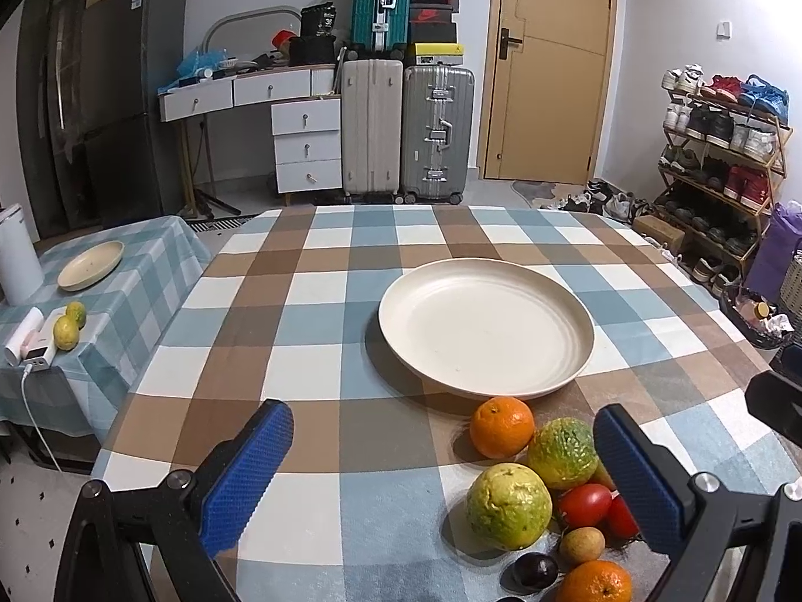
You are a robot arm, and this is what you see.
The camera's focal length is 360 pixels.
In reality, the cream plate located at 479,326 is 21.8 centimetres wide.
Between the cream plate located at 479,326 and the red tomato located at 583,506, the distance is 21.8 centimetres.
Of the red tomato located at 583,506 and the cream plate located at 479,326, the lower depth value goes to the red tomato.
